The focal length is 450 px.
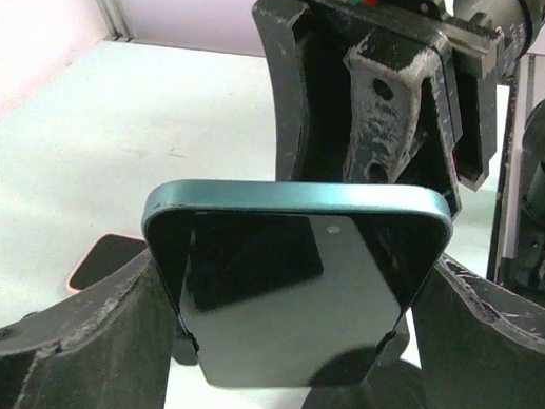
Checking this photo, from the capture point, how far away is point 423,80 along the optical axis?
0.119 m

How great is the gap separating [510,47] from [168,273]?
13.4cm

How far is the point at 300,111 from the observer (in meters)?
0.163

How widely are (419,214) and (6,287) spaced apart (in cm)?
50.0

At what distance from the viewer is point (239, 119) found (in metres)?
0.622

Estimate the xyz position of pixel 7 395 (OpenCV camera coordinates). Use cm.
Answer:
(-3.0, 2.2, 5.4)

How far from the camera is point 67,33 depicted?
808mm

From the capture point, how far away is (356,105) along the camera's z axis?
0.135 m

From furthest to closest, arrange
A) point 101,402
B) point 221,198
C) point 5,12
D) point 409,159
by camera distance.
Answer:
point 5,12
point 409,159
point 221,198
point 101,402

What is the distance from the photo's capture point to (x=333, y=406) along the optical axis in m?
0.330

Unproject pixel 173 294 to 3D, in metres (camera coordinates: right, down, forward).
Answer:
(-0.024, 0.022, 0.114)

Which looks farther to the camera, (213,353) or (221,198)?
(213,353)

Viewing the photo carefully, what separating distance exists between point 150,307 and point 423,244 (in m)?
0.063

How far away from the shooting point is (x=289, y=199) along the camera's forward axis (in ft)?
0.316

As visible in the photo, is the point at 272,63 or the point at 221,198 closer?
the point at 221,198

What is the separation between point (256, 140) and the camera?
0.587m

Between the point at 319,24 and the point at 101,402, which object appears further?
the point at 319,24

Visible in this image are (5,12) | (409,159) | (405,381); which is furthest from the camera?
(5,12)

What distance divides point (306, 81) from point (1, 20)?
2.367 feet

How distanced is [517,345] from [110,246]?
471mm

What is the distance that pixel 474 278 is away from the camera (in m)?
0.102

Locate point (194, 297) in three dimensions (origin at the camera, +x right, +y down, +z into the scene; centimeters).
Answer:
(-2.0, 2.4, 11.9)

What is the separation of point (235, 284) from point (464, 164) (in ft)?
0.371
